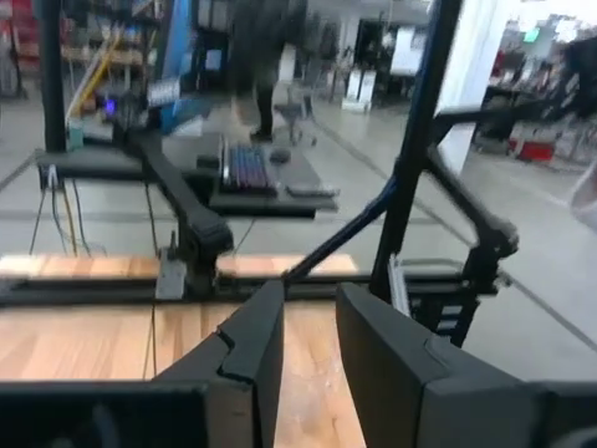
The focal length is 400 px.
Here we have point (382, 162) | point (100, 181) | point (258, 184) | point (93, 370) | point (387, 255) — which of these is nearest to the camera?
point (93, 370)

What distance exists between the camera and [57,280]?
2.336ft

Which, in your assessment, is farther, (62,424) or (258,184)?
(258,184)

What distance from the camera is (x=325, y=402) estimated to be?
58.3 centimetres

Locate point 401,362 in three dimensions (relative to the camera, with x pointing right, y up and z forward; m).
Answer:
(0.016, -0.022, 0.065)

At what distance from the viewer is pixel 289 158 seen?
1.436 meters

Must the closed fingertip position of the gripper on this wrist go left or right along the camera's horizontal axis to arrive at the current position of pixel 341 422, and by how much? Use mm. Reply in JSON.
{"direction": "right", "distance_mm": 55}

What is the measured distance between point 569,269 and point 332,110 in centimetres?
324.1

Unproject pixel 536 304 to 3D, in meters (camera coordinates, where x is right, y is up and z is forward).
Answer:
(1.403, -0.474, 2.444)

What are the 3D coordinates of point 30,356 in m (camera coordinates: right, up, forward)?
(-0.276, -0.137, 0.395)

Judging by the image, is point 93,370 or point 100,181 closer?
point 93,370

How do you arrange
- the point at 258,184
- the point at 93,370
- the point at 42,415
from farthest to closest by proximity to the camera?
1. the point at 258,184
2. the point at 93,370
3. the point at 42,415

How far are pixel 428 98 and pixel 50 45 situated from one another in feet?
2.545

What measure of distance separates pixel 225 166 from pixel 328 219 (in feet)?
5.411

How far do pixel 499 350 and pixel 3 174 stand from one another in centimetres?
367.4

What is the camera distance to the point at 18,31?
12.145 ft

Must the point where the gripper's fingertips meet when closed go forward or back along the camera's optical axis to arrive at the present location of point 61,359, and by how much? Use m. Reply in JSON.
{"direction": "forward", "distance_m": 0.288}

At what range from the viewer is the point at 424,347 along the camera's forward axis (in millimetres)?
70

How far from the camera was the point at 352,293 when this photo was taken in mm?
97

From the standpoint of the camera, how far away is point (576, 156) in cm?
510.0

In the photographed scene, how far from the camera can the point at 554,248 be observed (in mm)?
3228

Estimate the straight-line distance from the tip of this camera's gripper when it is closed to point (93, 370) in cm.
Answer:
37.5

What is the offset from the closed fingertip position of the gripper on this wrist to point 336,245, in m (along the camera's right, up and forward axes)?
(0.066, -0.021, 0.651)

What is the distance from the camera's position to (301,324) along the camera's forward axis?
73.4cm

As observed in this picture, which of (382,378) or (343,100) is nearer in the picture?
(382,378)

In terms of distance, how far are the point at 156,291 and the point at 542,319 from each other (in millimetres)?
2310

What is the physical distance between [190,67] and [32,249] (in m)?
2.185
